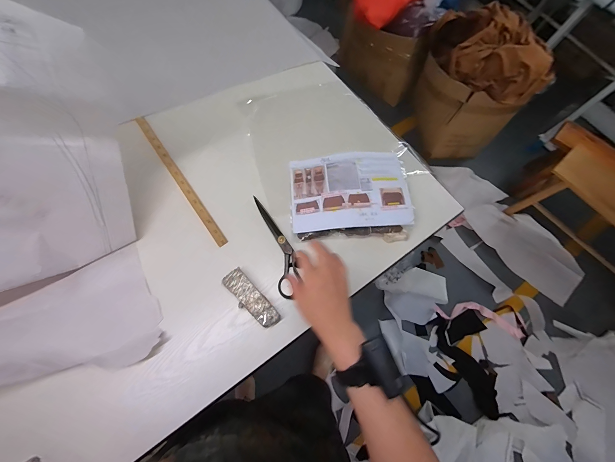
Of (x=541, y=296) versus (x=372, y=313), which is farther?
(x=541, y=296)

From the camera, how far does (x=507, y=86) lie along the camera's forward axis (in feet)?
4.33

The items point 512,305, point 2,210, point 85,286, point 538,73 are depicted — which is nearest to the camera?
point 2,210

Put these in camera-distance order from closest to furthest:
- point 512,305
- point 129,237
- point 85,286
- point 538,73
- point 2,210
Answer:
point 2,210 < point 85,286 < point 129,237 < point 538,73 < point 512,305

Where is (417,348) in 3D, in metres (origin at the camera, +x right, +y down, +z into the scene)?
(0.589, 0.628, 1.437)

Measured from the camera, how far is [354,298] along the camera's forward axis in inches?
57.87

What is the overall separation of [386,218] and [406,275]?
1.00 m

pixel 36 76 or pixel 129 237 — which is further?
pixel 129 237

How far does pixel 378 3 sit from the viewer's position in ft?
4.88

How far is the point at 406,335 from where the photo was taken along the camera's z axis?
144.2 centimetres

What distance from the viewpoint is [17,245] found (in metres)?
0.48

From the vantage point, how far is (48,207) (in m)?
0.50

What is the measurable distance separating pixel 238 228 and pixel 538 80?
1.69m

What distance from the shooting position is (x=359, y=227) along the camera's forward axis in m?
0.65

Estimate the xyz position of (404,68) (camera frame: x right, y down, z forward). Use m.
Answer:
(0.661, -1.109, 1.826)

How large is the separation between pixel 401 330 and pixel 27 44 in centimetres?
156.5

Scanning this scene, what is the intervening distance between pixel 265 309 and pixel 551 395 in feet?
6.13

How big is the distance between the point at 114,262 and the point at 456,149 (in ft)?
6.51

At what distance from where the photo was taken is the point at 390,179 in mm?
700

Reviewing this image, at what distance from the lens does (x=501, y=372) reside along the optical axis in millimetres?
1522

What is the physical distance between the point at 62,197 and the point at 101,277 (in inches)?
6.74

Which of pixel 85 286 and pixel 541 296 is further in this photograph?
pixel 541 296

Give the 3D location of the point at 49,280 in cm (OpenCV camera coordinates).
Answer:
(-50.8, 9.8, 53.1)
